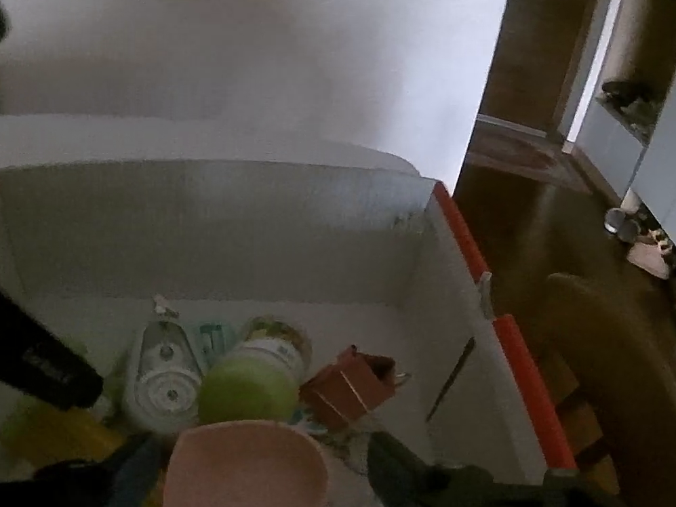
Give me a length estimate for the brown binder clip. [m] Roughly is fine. 0.05 m
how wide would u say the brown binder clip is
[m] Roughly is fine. 0.03 m
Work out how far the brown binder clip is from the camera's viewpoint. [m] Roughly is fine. 0.25 m
